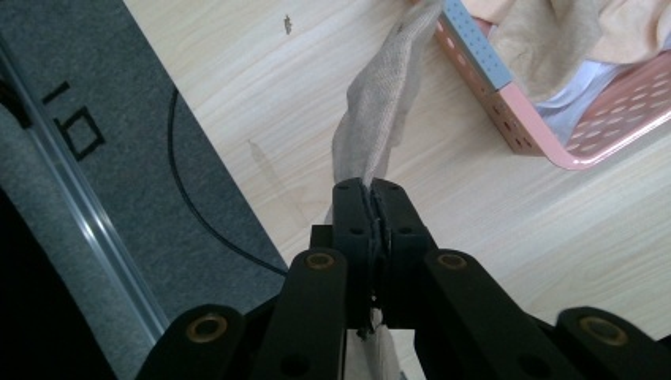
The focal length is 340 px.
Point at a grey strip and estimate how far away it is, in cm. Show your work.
Location: (84, 206)
Edge pixels: (65, 196), (87, 184)
Apparent size = √((87 - 65)² + (196 - 184)²) = 25 px
True size ≈ 7.8 cm
Depth = focal length × true size / apparent size = 340 × 7.8 / 25 = 106.1 cm
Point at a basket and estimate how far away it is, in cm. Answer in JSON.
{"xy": [630, 110], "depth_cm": 22.0}
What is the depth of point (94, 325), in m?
1.056
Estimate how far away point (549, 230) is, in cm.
28.1
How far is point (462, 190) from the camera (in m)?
0.286
